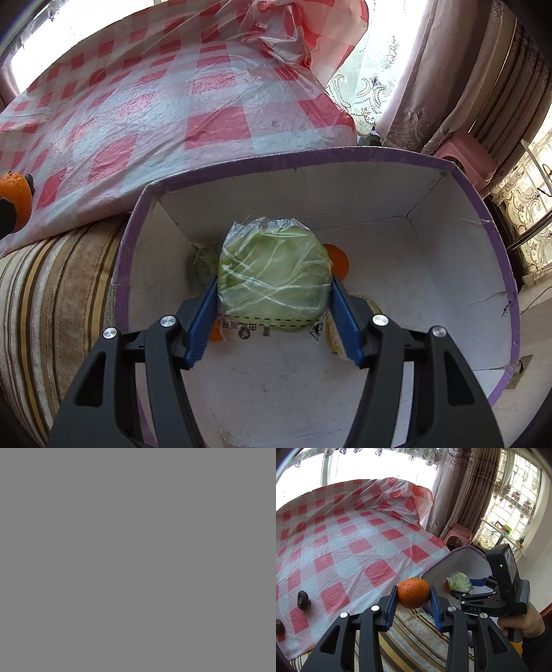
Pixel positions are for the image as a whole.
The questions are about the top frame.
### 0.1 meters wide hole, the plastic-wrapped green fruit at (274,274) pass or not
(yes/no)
yes

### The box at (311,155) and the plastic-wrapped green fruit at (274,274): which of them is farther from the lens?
the box

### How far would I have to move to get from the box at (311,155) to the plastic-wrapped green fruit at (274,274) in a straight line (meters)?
approximately 0.097 meters

